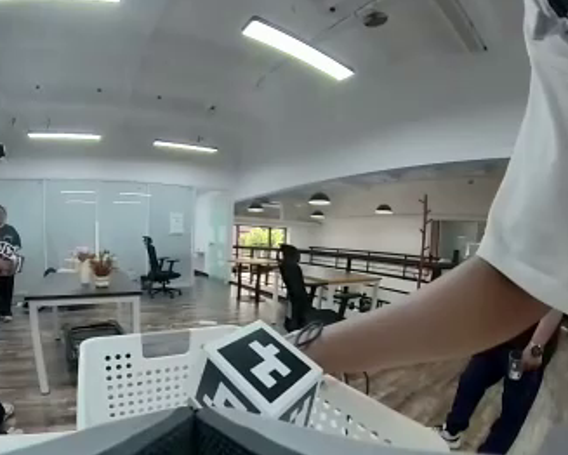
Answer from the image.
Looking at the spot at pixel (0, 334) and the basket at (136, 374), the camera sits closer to the basket at (136, 374).
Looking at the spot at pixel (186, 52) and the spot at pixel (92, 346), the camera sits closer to the spot at pixel (92, 346).
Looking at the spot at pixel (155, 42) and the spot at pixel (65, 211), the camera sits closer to the spot at pixel (155, 42).
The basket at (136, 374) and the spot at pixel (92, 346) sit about 0.08 m from each other.
